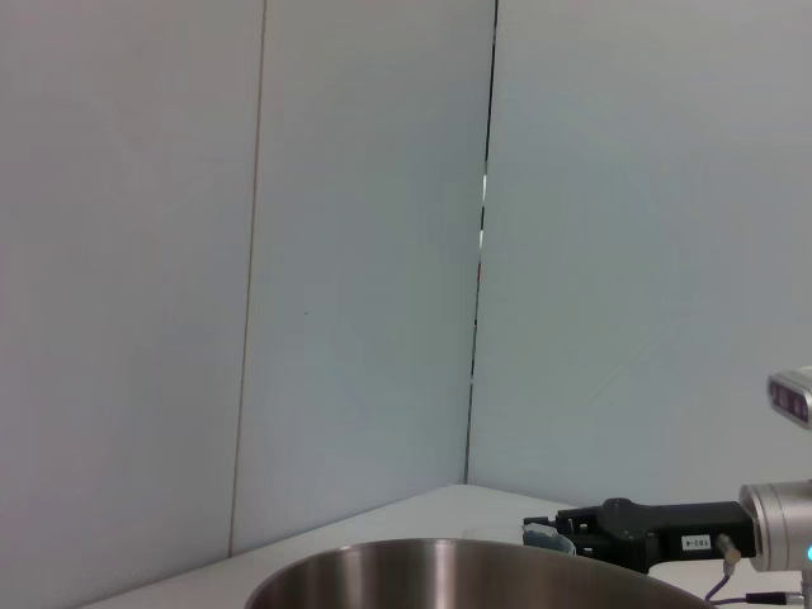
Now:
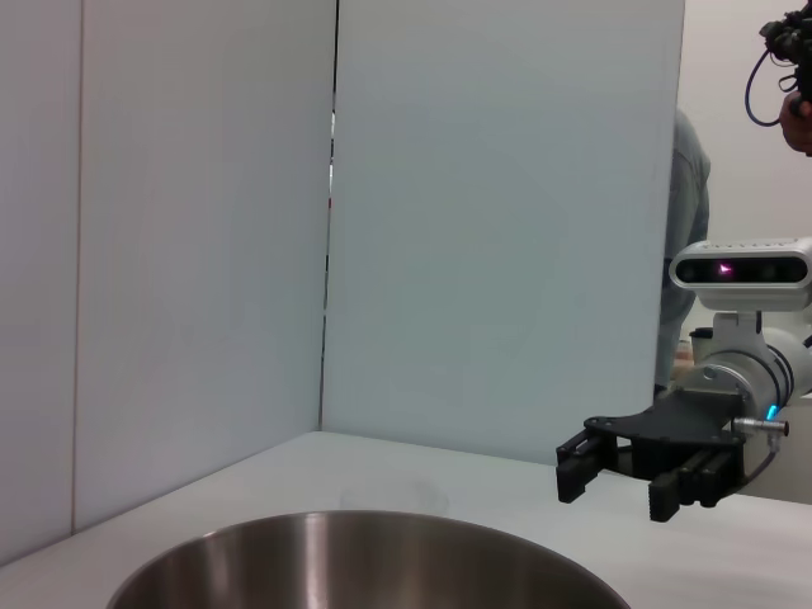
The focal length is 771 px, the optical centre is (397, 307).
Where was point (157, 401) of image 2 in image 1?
[310, 439]
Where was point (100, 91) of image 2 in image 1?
[272, 157]
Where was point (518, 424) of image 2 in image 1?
[670, 488]
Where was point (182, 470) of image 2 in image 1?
[329, 507]
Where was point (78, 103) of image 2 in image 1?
[253, 166]
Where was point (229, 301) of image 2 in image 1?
[378, 349]
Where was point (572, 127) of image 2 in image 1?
[728, 182]
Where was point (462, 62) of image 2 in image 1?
[611, 123]
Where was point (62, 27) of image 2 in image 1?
[243, 101]
